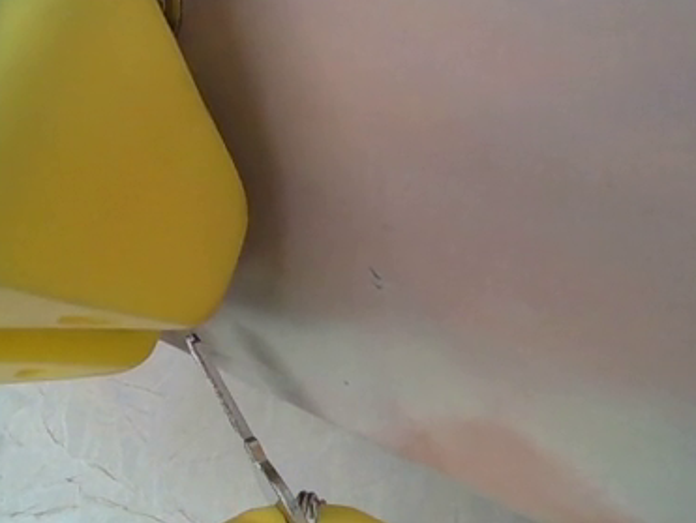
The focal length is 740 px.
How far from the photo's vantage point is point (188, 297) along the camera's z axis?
2.72 inches

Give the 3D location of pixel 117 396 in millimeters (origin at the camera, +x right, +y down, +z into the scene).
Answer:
(-69, 40, 214)

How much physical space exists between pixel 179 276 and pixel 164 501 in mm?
137

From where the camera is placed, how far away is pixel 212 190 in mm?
71

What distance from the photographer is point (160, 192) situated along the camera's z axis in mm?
63

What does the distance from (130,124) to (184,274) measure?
1.6cm

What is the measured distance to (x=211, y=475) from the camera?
18.7cm

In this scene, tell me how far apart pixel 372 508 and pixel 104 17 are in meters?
0.138

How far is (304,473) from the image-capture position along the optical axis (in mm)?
179

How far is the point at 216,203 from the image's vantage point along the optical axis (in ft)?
0.233

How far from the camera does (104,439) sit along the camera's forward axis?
0.671 feet

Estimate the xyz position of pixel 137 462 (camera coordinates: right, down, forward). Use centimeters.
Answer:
(-5.7, 5.5, 19.6)

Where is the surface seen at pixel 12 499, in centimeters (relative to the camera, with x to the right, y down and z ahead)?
(-9.5, 6.8, 20.0)

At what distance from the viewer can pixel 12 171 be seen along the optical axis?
48 mm

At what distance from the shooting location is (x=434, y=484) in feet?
0.551
